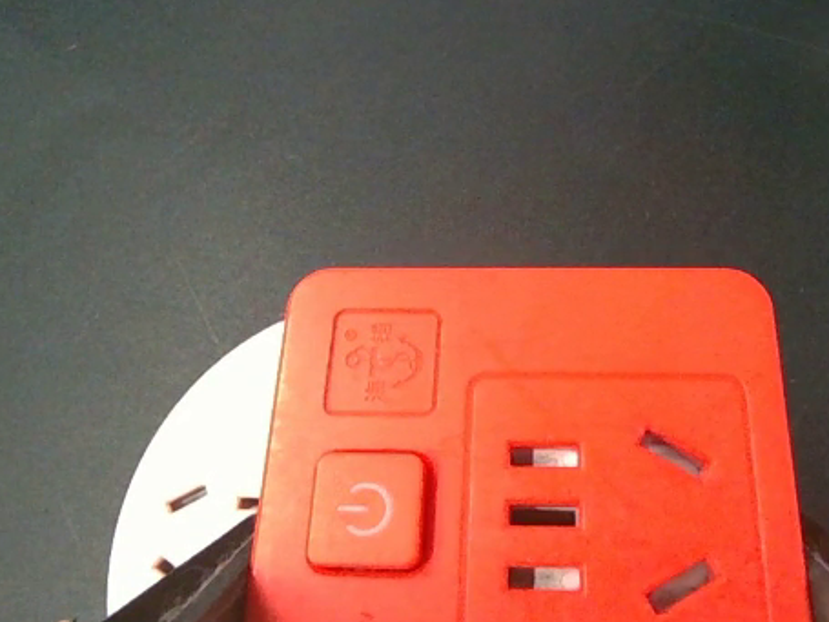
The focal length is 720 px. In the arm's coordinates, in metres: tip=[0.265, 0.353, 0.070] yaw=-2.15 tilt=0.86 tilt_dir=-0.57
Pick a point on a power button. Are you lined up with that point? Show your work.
Power button: at (370, 491)
Going straight down, the gripper lands at: (523, 549)
Error right in the picture ≈ -0.016 m
Error up in the picture ≈ 0.004 m
Picture right, in the arm's axes = (cos(yaw), sin(yaw)) = (cos(-2.15), sin(-2.15)) = (-0.547, -0.837)
Picture up, in the arm's axes = (-sin(yaw), cos(yaw)) = (0.837, -0.547)
Move = error right × picture right + error up × picture up = -0.016 × (-0.547, -0.837) + 0.004 × (0.837, -0.547) = (0.012, 0.011) m
Goal = tip + move = (0.265, 0.353) + (0.012, 0.011) = (0.277, 0.364) m
Distance to move = √(0.012² + 0.011²) = 0.016 m
Lined up (within 0.02 m)? 0.016 < 0.02, so yes
